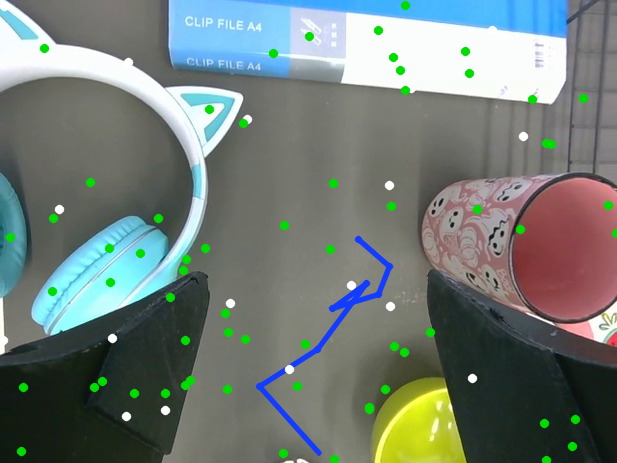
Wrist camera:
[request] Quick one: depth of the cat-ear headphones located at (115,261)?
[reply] 21.8 cm.
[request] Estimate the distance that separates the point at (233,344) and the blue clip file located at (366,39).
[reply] 26.2 cm.
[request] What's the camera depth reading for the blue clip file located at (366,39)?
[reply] 28.6 cm.
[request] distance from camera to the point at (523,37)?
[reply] 30.9 cm.
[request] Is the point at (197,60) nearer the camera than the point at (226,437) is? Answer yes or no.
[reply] Yes.
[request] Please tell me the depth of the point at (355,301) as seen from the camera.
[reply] 31.8 cm.
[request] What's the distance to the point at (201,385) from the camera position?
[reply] 30.5 cm.
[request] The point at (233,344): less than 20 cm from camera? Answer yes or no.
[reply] No.
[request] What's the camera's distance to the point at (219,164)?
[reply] 29.0 cm.
